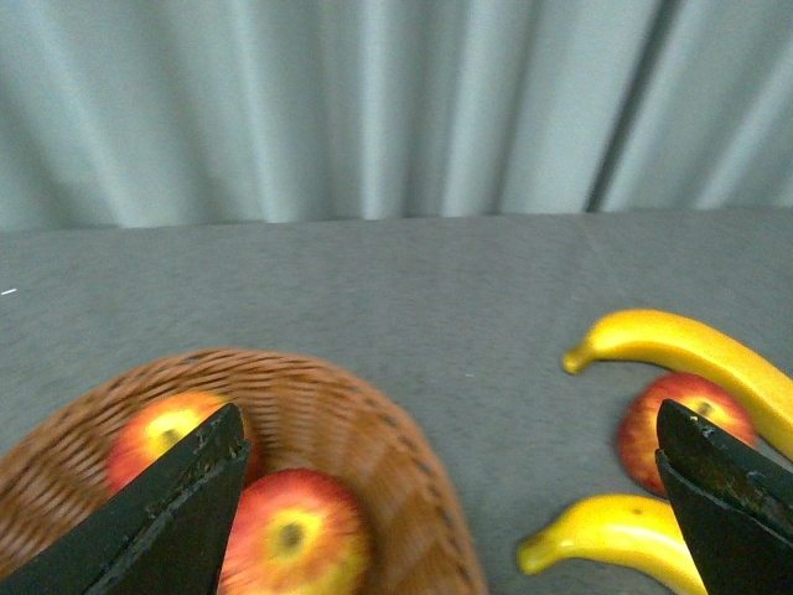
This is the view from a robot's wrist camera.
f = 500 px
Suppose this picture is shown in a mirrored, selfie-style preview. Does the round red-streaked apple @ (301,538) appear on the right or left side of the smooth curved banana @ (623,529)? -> right
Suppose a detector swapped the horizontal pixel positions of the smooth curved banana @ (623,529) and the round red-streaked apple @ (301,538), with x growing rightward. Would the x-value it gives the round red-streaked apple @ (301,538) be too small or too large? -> too large
